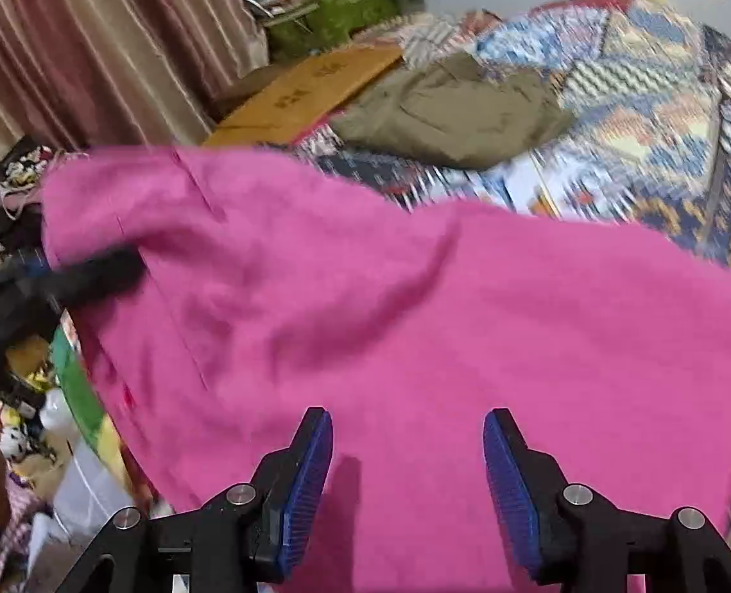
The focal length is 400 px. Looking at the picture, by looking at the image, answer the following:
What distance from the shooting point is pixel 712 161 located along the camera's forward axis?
21.2 centimetres

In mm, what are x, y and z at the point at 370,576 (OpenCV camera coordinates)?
(0, 86, 100)

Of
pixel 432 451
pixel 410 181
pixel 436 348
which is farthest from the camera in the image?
pixel 410 181

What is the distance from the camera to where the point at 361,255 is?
173 millimetres

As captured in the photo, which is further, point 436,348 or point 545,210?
point 545,210

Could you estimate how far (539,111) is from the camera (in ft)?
1.186

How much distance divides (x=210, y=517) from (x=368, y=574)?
62 millimetres

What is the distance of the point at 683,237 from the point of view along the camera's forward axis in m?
0.209

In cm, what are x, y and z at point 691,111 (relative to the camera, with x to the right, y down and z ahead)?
(29.3, -18.1, 24.3)

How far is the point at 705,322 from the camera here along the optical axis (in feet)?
0.437

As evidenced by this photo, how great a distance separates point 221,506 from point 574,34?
733 mm

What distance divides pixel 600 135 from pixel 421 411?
0.942ft

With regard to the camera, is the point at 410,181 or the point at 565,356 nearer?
the point at 565,356

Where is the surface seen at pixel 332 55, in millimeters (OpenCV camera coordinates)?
(-101, -643, 915)

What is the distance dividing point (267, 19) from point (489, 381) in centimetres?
186.4

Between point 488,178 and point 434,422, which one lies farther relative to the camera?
point 488,178

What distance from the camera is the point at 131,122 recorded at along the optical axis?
125.3cm

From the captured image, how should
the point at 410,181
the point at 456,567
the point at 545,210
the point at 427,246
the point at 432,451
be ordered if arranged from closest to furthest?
the point at 456,567, the point at 432,451, the point at 427,246, the point at 545,210, the point at 410,181

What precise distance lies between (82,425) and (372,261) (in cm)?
33.5

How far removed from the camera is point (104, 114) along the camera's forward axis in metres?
1.165

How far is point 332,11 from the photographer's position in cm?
126.2

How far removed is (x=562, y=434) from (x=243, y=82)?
149.0 centimetres

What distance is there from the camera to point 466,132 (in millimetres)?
377
